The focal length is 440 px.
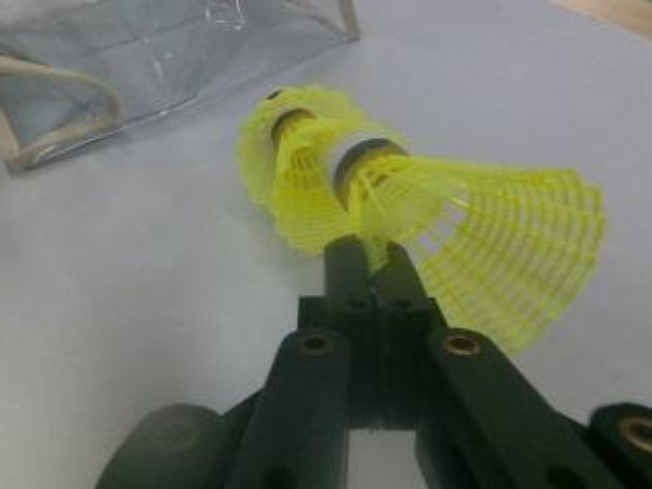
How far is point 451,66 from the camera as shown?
29.8 centimetres

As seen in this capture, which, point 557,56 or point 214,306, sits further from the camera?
point 557,56

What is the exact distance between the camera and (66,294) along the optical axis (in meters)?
0.202

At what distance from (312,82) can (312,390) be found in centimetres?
26.8

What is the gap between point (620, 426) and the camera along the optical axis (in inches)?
2.18

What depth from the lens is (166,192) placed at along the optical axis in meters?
0.239

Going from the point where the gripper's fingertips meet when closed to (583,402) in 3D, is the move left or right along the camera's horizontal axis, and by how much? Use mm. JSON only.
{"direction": "right", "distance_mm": 87}

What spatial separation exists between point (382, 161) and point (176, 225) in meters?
0.136

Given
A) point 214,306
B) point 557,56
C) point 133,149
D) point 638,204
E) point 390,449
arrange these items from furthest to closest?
point 557,56
point 133,149
point 638,204
point 214,306
point 390,449

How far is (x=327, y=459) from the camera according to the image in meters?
0.049

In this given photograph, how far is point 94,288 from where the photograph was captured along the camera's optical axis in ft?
0.668

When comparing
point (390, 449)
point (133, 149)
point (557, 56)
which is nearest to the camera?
point (390, 449)

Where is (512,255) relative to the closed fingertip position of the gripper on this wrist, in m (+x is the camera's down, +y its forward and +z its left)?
(-0.002, 0.042, -0.057)

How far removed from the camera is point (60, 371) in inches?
7.06

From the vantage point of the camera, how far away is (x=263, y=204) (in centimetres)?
21.2

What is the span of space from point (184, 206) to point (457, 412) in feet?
0.657

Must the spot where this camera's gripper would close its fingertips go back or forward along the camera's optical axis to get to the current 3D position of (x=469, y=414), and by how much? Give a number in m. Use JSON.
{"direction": "back", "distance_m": 0.057}

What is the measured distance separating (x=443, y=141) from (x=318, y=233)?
0.351ft

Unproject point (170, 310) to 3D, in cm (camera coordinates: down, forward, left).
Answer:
(2.9, 19.5, 6.9)

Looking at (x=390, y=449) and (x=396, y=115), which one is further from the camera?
(x=396, y=115)

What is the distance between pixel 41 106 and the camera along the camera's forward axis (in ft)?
0.939

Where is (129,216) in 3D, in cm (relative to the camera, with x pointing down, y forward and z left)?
(-1.4, 22.9, 10.3)

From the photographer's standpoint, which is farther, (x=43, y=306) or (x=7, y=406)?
(x=43, y=306)

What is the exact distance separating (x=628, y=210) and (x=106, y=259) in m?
0.255

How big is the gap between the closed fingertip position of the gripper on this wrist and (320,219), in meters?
0.080

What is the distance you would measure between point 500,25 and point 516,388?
0.337 metres

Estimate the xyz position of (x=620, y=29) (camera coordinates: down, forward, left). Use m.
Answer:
(-0.153, 0.314, -0.209)
